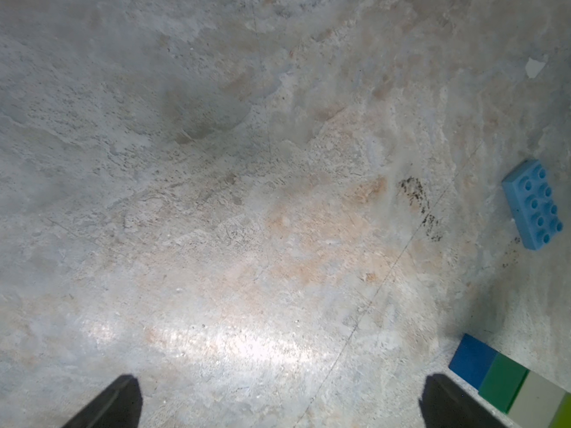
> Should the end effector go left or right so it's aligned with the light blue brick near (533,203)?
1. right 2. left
1.
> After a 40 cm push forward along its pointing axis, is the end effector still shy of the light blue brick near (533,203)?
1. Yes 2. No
2.
